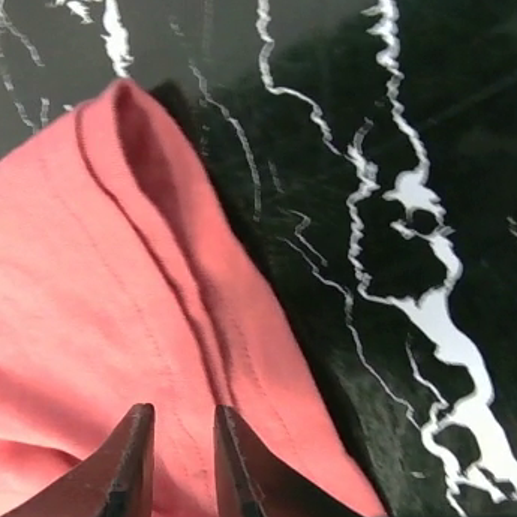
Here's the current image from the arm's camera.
**Question:** Along the line the hand is pointing, how far ahead of the fingertips does the red cloth located at (84, 286) lie?
**Answer:** ~4.4 centimetres

**Question:** To center the gripper on the red cloth located at (84, 286), go left or right?
**Answer:** Left

